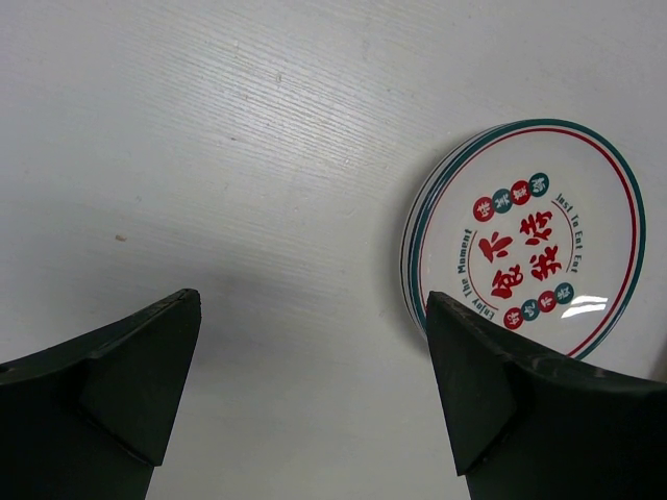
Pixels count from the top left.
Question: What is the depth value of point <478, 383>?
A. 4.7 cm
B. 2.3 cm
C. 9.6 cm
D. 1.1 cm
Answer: C

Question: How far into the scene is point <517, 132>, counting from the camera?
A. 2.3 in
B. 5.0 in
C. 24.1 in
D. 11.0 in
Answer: D

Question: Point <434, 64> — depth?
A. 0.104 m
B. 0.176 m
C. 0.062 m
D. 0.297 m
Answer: D

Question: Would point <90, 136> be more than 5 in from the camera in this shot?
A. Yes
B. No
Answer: A

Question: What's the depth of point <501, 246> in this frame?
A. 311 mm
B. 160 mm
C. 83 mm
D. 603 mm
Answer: A

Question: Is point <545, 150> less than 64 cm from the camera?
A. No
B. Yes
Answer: B

